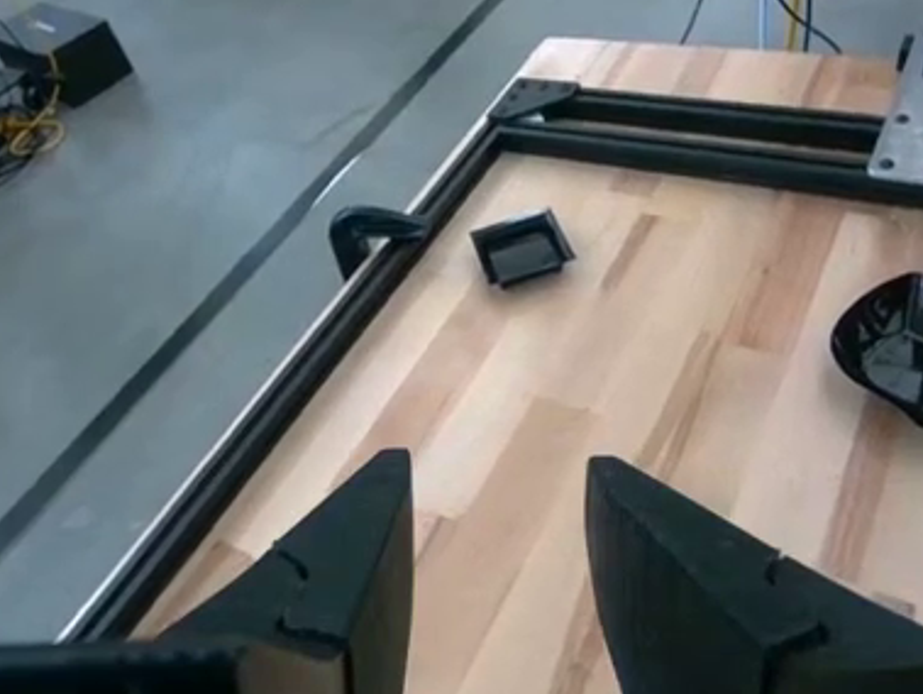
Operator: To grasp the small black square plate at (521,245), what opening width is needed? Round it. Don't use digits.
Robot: six centimetres
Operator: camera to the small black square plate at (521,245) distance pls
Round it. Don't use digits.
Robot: fifty-seven centimetres
